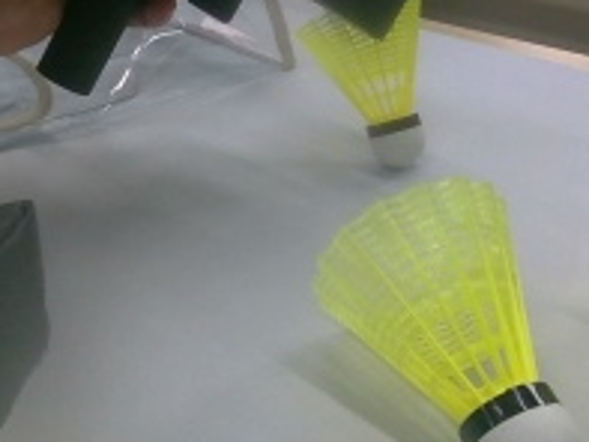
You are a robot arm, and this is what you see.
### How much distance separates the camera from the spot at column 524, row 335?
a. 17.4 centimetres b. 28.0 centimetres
a

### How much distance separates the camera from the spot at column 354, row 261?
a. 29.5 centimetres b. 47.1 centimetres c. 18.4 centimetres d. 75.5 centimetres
c

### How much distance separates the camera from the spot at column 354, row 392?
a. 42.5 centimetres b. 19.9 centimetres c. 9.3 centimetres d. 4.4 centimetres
b

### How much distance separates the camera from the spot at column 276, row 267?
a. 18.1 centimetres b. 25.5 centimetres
b

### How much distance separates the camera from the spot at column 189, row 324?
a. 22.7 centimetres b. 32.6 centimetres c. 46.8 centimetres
a

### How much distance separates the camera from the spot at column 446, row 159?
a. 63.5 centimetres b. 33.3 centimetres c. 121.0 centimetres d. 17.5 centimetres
b

